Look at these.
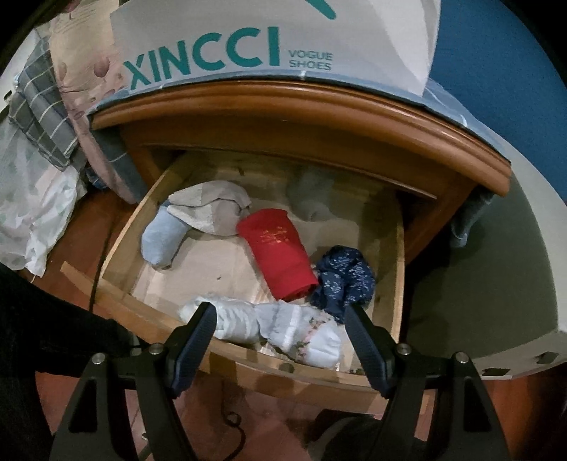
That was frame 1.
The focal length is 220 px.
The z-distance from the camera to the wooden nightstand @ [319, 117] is five inches.
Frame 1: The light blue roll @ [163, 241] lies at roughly eleven inches from the camera.
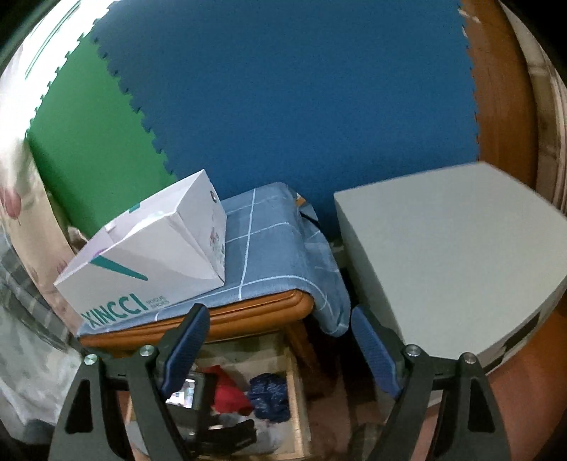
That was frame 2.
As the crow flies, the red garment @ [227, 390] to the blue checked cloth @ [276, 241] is eleven inches.
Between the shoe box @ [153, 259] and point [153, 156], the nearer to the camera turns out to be the shoe box @ [153, 259].
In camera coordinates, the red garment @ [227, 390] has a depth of twelve inches.
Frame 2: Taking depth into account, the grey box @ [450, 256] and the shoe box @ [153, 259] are fourteen inches apart.
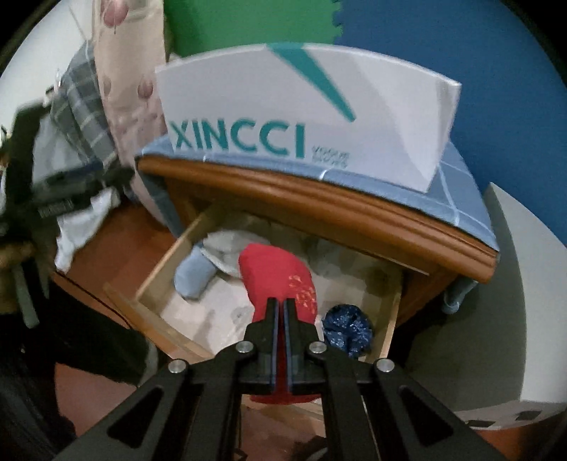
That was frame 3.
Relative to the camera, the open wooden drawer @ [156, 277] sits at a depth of twelve inches.
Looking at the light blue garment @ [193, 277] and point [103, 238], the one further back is point [103, 238].
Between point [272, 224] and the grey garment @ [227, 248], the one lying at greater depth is point [272, 224].
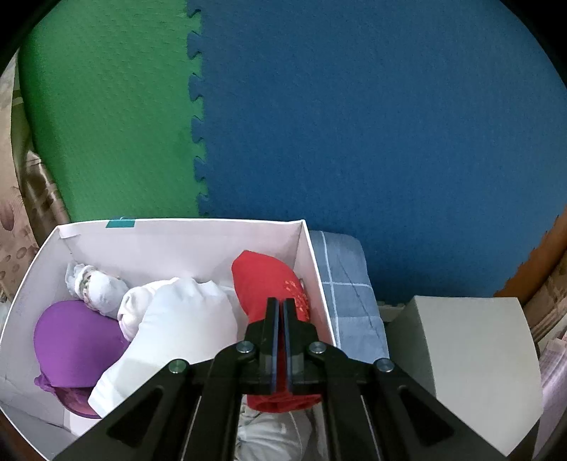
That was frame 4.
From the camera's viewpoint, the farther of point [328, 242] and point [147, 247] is point [328, 242].
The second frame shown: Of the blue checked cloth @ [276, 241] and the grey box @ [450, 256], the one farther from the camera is the blue checked cloth.
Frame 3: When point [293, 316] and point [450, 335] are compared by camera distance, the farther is point [450, 335].
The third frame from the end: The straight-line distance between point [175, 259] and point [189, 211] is two inches.
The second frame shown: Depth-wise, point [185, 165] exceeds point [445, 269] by thirteen inches.
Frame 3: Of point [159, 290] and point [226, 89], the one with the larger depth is point [159, 290].
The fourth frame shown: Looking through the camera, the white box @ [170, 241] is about seven inches away.
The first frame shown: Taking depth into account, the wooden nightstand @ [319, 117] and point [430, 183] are five inches apart.
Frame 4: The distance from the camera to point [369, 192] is thirteen inches.
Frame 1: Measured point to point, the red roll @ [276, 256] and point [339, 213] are six inches apart.
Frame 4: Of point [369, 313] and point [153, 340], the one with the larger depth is point [369, 313].
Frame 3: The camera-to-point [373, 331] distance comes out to eleven inches.
